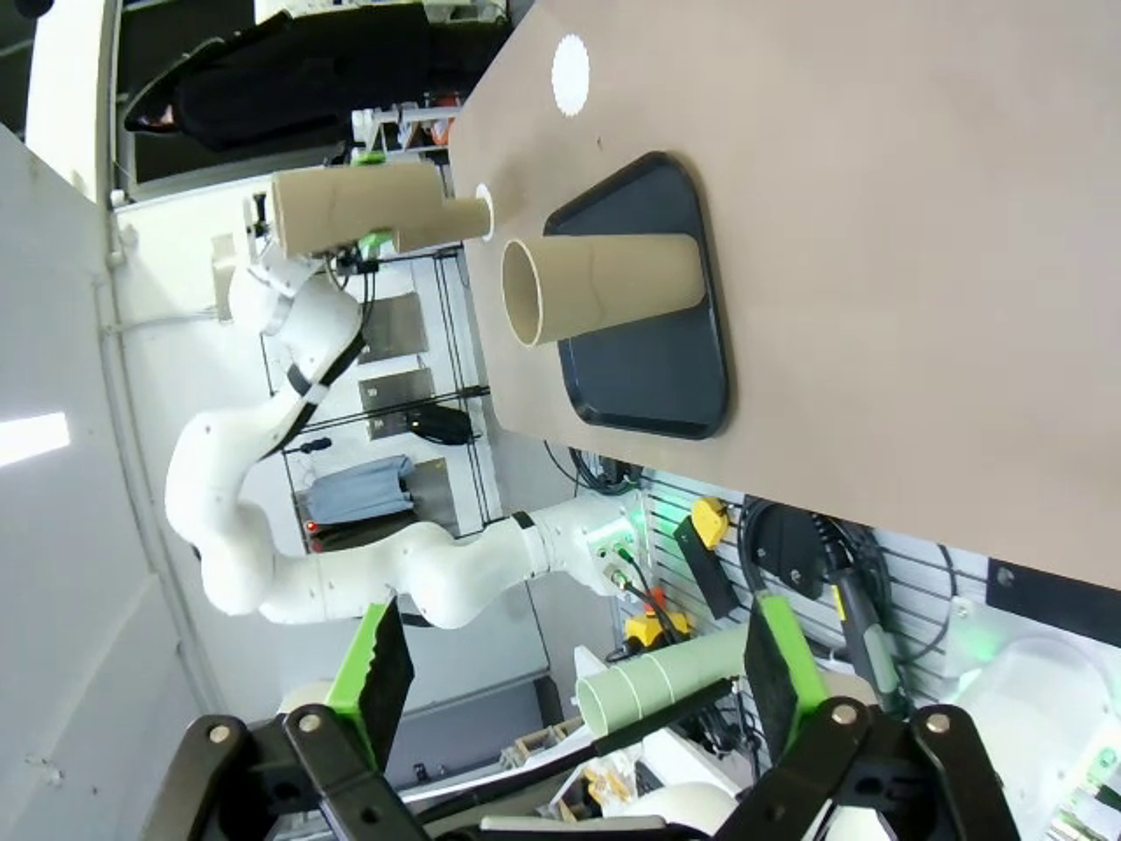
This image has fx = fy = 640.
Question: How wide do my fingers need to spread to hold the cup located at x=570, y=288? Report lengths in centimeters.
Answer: 7.0

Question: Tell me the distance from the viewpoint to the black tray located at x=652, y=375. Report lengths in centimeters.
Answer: 64.4

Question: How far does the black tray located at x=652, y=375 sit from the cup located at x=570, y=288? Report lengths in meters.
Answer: 0.211

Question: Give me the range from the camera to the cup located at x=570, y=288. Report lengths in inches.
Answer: 18.0

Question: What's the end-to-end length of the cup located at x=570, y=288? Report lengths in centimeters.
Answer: 16.7

